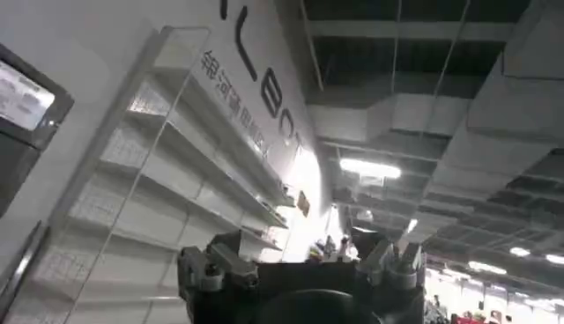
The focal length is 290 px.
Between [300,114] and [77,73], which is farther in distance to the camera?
[300,114]

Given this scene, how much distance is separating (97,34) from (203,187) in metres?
1.441

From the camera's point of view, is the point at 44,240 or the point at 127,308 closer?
the point at 44,240

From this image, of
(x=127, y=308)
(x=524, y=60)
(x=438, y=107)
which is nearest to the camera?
(x=127, y=308)

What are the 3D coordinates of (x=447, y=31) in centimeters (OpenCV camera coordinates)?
(206.8, -174.4, 369.6)

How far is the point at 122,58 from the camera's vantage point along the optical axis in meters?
1.678

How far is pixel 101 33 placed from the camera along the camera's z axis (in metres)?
1.541

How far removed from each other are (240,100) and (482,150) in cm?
422.2

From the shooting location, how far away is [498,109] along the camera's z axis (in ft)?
13.036

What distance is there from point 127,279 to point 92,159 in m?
0.939

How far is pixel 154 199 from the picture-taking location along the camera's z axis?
7.022 ft

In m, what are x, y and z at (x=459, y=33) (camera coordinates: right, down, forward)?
(2.221, -1.707, 3.686)

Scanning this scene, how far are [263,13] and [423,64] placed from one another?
2762 mm

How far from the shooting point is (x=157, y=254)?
2244 mm

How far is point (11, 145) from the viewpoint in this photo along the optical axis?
56.5 centimetres

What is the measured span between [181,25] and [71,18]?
803mm

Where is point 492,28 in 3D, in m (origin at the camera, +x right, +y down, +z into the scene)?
(2.501, -1.683, 3.494)

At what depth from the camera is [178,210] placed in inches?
94.39

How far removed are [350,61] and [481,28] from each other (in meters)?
1.973

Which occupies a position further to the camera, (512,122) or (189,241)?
(512,122)

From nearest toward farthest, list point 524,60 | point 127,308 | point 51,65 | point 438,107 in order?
point 51,65
point 127,308
point 524,60
point 438,107

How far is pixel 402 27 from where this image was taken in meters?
3.879

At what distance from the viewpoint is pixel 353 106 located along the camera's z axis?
193.08 inches
